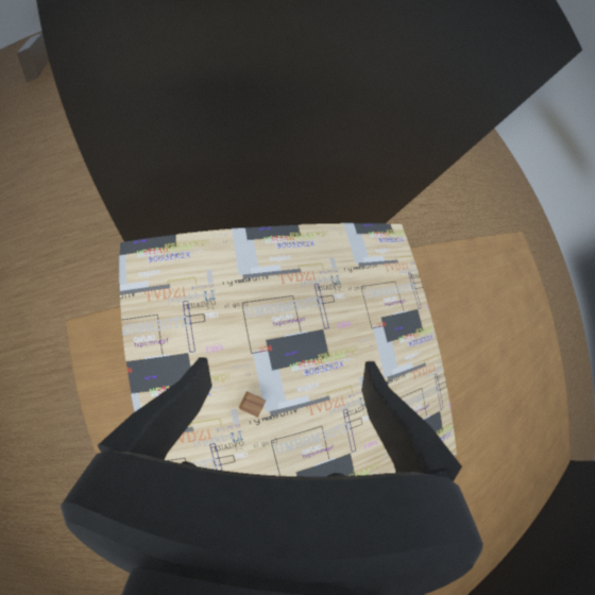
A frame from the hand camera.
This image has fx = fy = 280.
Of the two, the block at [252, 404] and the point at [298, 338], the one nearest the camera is the block at [252, 404].
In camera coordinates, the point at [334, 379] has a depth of 0.359m.
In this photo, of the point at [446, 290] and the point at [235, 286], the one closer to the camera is the point at [235, 286].
